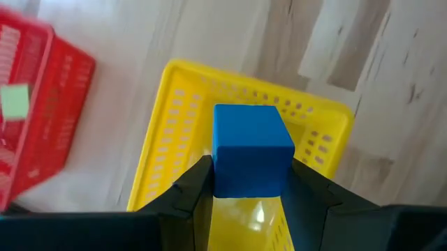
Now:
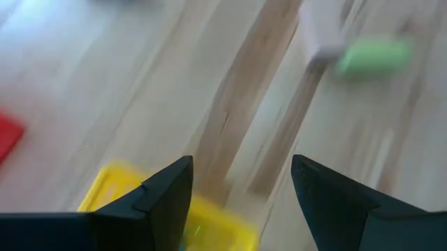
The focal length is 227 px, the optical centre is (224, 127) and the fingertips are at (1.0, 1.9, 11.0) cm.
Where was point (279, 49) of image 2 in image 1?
out of view
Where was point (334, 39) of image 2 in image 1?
out of view
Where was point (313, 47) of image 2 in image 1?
out of view
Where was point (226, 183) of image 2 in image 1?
[301, 77]
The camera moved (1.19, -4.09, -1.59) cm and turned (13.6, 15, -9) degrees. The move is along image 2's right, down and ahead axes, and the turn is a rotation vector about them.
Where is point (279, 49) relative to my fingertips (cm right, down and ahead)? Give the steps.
Same point in image 1: out of view, so can't triangulate
Estimated depth ≈ 23.5 cm
Right of the camera = (x − centre x) × depth ÷ focal length = (279 − 224) × 23.5 ÷ 227 = 5.7 cm
Down from the camera = (y − centre y) × depth ÷ focal length = (49 − 127) × 23.5 ÷ 227 = -8.1 cm
From the fingertips = (right, down, depth) − fingertips = (5.7, -8.1, 23.5) − (1.0, 1.9, 11.0) = (4.7, -10.0, 12.5) cm
If I closed now, would that point be between the fingertips? no
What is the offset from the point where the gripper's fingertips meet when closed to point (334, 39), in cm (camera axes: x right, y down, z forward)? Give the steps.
Same point in image 1: out of view, so can't triangulate
Estimated depth ≈ 20.8 cm
Right of the camera ≈ 10.2 cm
Down from the camera ≈ -8.2 cm
From the fingertips = (right, down, depth) − fingertips = (10.2, -8.2, 20.8) − (1.0, 1.9, 11.0) = (9.2, -10.1, 9.8) cm
If I closed now, would that point be between the fingertips? no
